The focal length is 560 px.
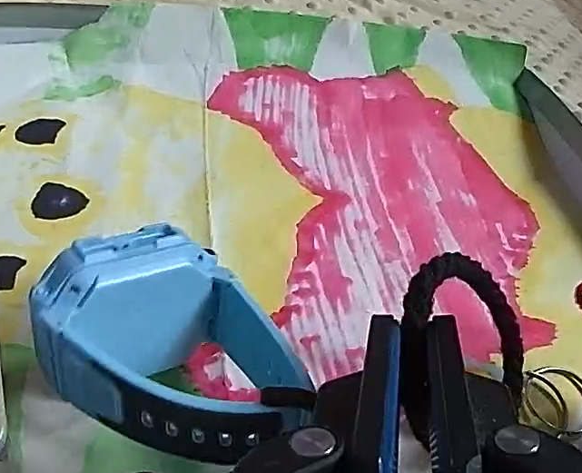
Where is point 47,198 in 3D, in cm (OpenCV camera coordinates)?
(-9.5, -1.3, 20.3)

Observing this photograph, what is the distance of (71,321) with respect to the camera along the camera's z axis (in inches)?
4.83

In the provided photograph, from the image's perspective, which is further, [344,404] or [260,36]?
[260,36]

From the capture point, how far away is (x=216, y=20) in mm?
272

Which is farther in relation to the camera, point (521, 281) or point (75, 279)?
point (521, 281)

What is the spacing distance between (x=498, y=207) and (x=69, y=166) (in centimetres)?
19.3

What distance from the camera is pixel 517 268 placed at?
22.1cm

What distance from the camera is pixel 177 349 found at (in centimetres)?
14.2

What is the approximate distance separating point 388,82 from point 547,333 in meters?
0.160

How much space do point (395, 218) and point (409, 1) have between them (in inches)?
10.20

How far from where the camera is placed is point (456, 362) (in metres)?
0.101

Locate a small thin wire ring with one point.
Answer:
(561,395)

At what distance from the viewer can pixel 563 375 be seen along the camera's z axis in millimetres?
179

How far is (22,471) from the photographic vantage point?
12.9 cm

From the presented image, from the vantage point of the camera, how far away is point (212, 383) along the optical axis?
0.161 metres

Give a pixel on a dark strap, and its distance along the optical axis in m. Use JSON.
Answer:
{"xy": [463, 266], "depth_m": 0.134}

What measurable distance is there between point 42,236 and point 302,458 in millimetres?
146

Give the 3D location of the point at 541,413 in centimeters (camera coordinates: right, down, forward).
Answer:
(8.0, 6.1, 16.7)

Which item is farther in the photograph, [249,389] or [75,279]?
[249,389]
